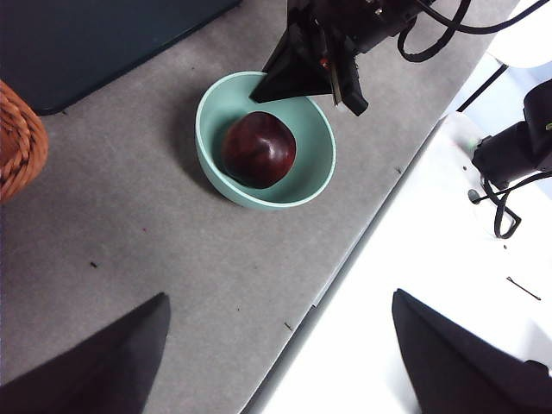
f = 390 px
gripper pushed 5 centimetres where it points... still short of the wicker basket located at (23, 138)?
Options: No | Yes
Yes
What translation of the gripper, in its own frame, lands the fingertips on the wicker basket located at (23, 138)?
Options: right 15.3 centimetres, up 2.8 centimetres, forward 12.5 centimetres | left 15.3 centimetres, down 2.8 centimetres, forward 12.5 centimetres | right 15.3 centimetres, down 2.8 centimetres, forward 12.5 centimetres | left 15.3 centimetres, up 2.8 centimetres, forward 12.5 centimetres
left 15.3 centimetres, up 2.8 centimetres, forward 12.5 centimetres
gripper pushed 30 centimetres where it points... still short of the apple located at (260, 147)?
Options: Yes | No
No
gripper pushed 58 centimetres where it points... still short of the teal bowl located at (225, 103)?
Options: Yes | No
No
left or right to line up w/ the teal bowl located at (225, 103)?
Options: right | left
left
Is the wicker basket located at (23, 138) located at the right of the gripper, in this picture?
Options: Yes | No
No
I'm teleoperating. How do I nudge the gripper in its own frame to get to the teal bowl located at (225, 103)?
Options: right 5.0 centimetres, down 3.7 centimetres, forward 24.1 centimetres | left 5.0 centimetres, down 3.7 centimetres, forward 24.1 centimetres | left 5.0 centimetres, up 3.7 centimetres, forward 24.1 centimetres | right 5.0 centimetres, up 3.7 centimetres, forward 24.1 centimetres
left 5.0 centimetres, up 3.7 centimetres, forward 24.1 centimetres
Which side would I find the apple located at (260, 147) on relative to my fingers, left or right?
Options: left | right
left
